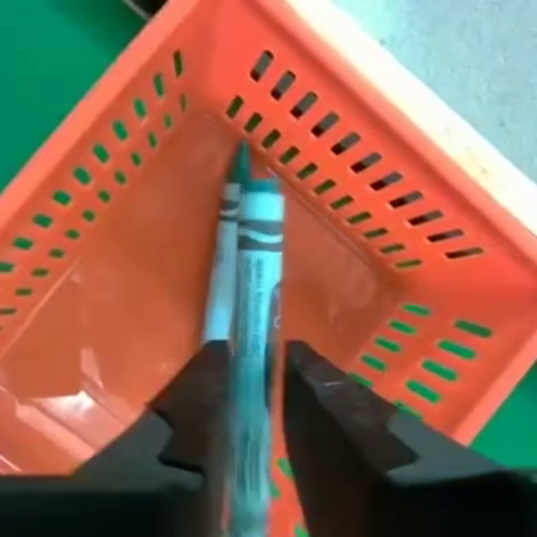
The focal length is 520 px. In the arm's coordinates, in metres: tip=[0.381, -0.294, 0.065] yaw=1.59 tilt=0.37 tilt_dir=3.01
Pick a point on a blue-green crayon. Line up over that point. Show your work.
Blue-green crayon: at (248, 253)
Where the gripper would land: (265, 369)
Error right in the image ≈ -0.006 m
Error up in the image ≈ 0.024 m
Image right, in the arm's axes = (cos(yaw), sin(yaw)) = (cos(1.59), sin(1.59)) = (-0.019, 1.000)
Image up, in the arm's axes = (-sin(yaw), cos(yaw)) = (-1.000, -0.019)
Move = error right × image right + error up × image up = -0.006 × (-0.019, 1.000) + 0.024 × (-1.000, -0.019) = (-0.024, -0.006) m
Target = tip + move = (0.381, -0.294) + (-0.024, -0.006) = (0.357, -0.300) m
Distance to move = √((-0.024)² + (-0.006)²) = 0.025 m
Already lined up (within 0.02 m)? 0.025 ≥ 0.02, so no
